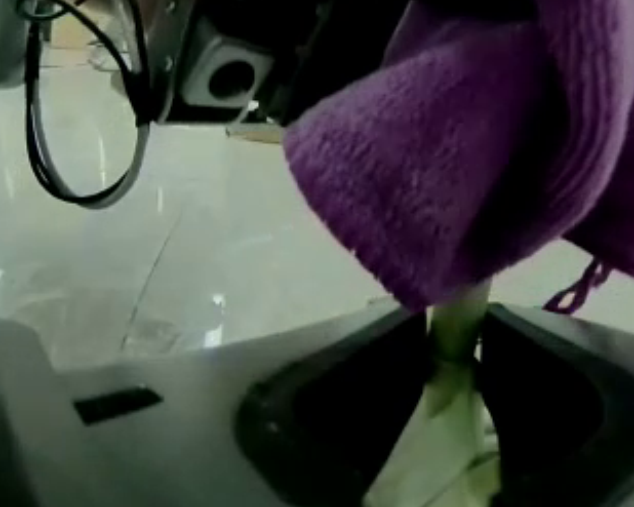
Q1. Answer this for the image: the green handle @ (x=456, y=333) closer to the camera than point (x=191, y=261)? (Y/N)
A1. Y

